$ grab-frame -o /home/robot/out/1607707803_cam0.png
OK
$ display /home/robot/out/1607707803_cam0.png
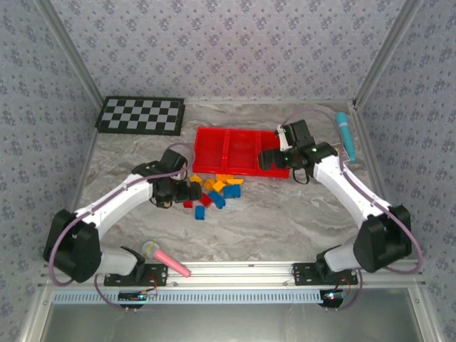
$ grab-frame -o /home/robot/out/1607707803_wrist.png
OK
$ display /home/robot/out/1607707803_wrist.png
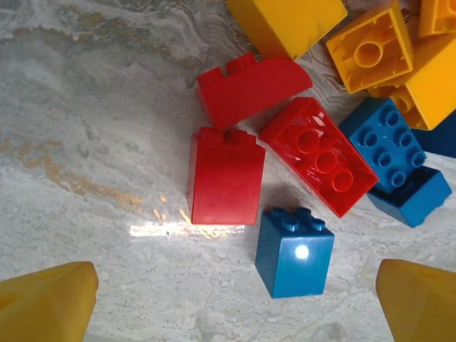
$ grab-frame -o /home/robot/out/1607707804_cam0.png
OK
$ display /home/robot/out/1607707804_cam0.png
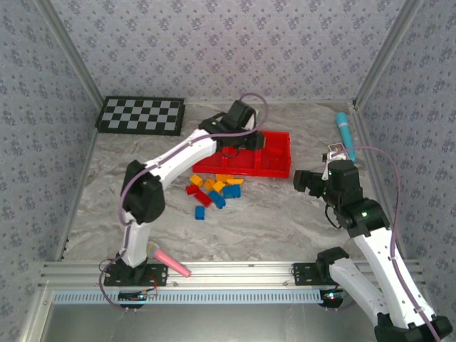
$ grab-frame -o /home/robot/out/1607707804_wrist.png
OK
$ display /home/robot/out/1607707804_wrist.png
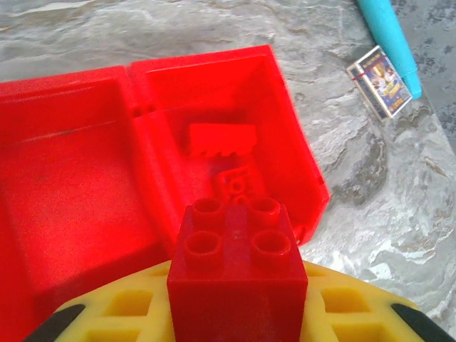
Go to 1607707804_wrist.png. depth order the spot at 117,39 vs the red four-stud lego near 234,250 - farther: The spot at 117,39
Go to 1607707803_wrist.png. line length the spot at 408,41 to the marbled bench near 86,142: 17.2 cm
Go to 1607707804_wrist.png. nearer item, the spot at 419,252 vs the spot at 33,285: The spot at 33,285
